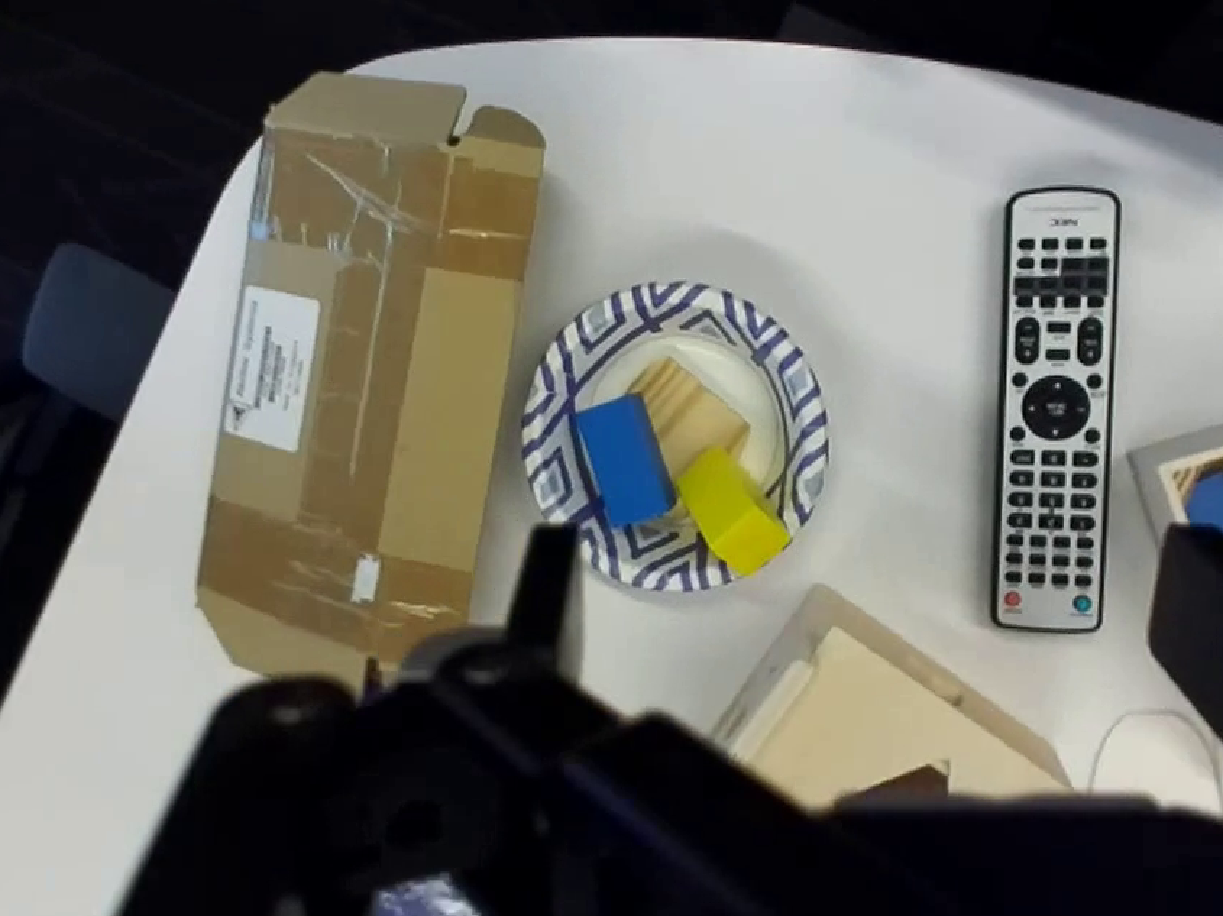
Operator: i need the depth for the yellow block @ (734, 511)
Robot: Around 48.3 cm
Operator: What does the yellow block @ (734, 511) measure across?
Robot: Around 3.3 cm
Operator: length the blue block @ (627, 463) please
Robot: Around 6.0 cm
Operator: How far into the scene is the cardboard packet, counting from the camera?
Robot: Around 49.3 cm
Operator: Can I get the width of the blue block @ (627, 463)?
Robot: Around 3.5 cm
